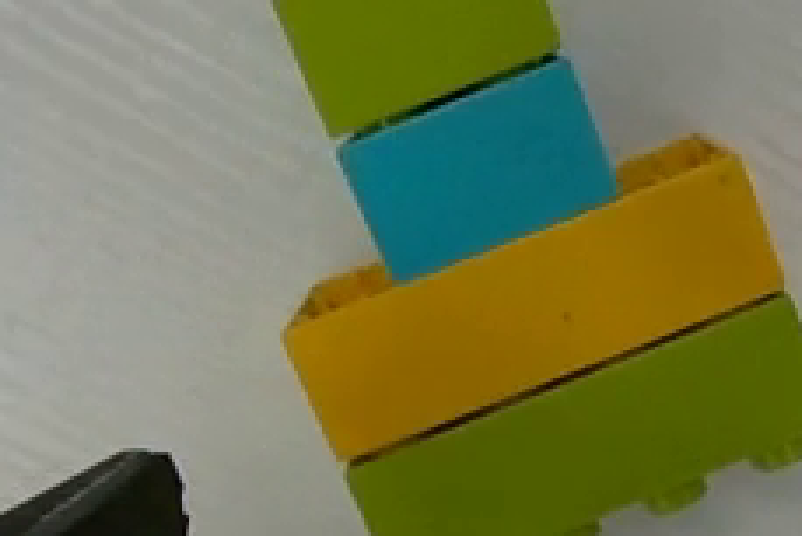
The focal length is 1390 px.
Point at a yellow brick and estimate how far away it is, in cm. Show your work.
Location: (397, 362)
Opposite edges: (306, 385), (755, 207)
Span in the image = √((755 - 306)² + (385 - 207)²) = 483 px
Actual span ≈ 6.2 cm
Depth = focal length · actual span / span in the image = 1390 · 6.2 / 483 = 17.8 cm
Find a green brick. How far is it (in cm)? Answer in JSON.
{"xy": [443, 12], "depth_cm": 17.0}
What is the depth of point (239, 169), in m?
0.203
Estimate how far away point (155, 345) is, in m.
0.207
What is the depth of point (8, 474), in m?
0.210
